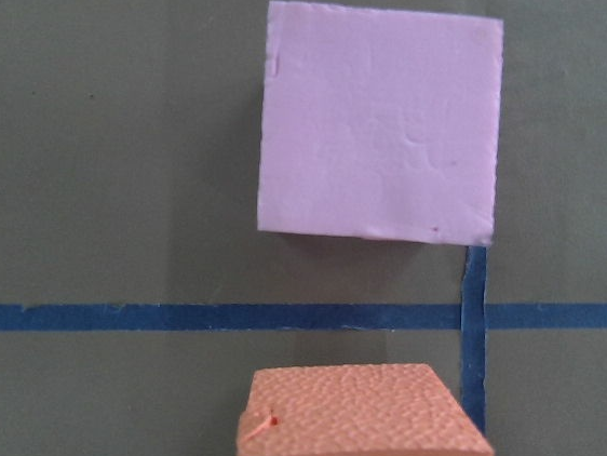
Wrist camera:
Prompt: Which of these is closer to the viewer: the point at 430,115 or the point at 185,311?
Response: The point at 430,115

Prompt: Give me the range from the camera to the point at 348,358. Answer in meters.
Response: ~0.188 meters

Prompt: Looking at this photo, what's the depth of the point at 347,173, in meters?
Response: ~0.129 meters

